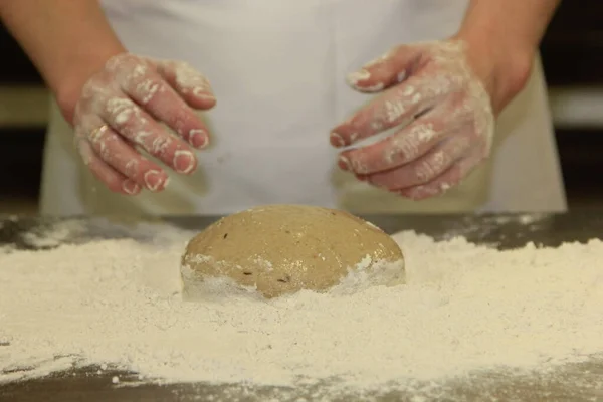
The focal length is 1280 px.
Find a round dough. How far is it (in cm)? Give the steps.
Pixel: (287, 249)
Opposite edges: (183, 255), (396, 243)
Span in the image = sqrt((396 - 183)^2 + (255 - 243)^2) = 213 px
True span: about 20.0 cm
Distance from the camera = focal length * true span / span in the image = 1280 * 20.0 / 213 = 120.2 cm
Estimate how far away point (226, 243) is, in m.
1.209
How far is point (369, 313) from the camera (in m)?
1.119
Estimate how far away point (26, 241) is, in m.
1.410
